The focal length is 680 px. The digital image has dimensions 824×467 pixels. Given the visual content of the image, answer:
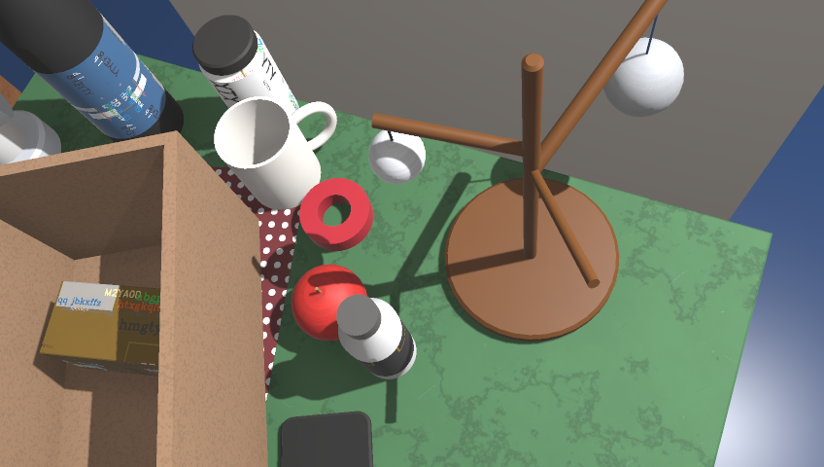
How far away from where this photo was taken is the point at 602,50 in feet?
2.29

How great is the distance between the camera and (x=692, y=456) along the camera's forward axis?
0.53 m

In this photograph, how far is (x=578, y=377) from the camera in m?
0.56

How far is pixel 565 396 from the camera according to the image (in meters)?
0.56

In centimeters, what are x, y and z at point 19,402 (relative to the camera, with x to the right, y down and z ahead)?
(-32.6, 14.0, 56.7)

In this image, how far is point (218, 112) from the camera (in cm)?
72.0

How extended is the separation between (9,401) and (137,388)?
101 mm

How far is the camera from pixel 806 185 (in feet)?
4.58

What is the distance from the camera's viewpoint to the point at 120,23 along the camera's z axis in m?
1.85

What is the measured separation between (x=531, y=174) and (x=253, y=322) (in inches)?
11.55

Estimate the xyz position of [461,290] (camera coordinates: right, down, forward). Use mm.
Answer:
(43, 49, 592)

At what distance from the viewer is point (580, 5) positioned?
651 mm

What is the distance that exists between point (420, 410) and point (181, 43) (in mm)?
1511

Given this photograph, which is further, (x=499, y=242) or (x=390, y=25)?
(x=390, y=25)

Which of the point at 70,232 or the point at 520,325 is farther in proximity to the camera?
the point at 70,232

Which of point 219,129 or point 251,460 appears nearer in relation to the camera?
point 251,460

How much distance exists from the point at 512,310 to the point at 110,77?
40.8 cm
